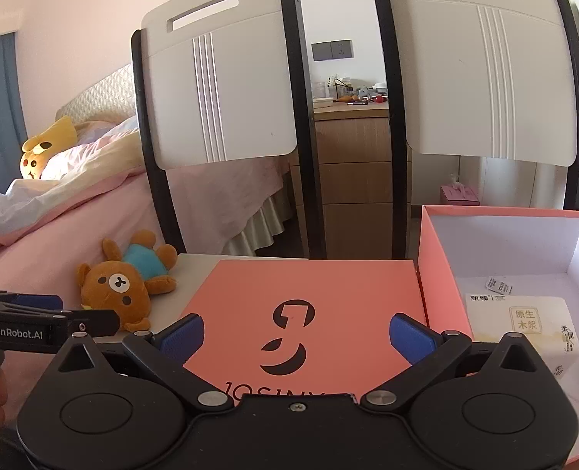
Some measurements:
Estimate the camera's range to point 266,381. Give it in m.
approx. 0.246 m
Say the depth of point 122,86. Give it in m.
approx. 1.252 m
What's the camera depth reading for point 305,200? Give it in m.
approx. 0.438 m
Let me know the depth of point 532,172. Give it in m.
approx. 0.472 m
